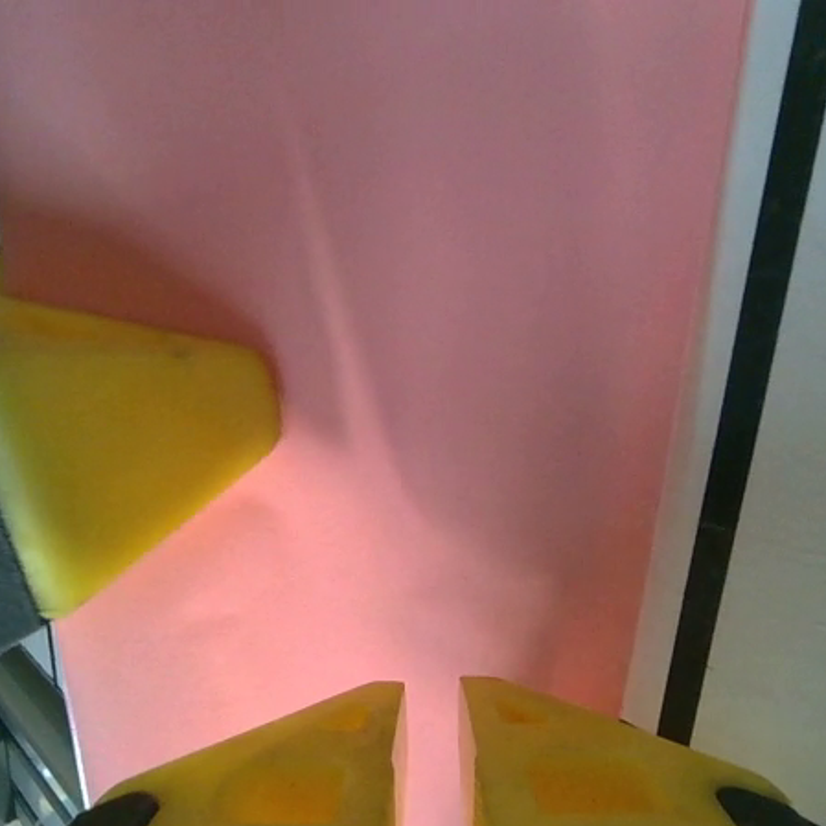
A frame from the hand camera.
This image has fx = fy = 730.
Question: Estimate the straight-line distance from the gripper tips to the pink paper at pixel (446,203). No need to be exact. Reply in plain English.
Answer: 65 mm.

